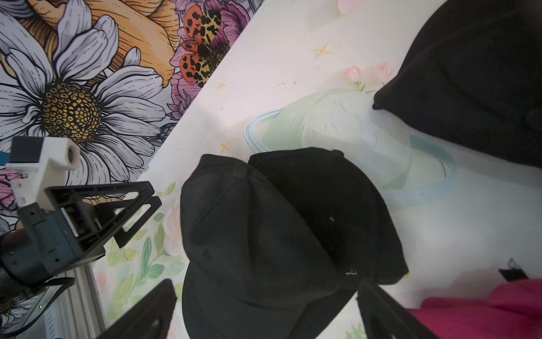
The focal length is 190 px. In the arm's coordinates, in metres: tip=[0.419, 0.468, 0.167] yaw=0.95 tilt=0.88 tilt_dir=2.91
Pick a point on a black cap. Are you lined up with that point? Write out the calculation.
Black cap: pixel (273, 273)
Going straight down, the gripper lands at: (319, 263)
Error right in the picture ≈ -0.021 m
Error up in the picture ≈ -0.003 m
Picture right, in the arm's axes = (cos(yaw), sin(yaw)) = (cos(0.95), sin(0.95)) = (0.582, 0.813)
Picture up, in the arm's axes = (-sin(yaw), cos(yaw)) = (-0.813, 0.582)
Move = error right × picture right + error up × picture up = -0.021 × (0.582, 0.813) + (-0.003) × (-0.813, 0.582) = (-0.010, -0.019) m
Target = tip + move = (0.419, 0.468) + (-0.010, -0.019) = (0.409, 0.449) m
Distance to move = √((-0.010)² + (-0.019)²) = 0.021 m
Lined up (within 0.02 m)? 0.021 ≥ 0.02, so no
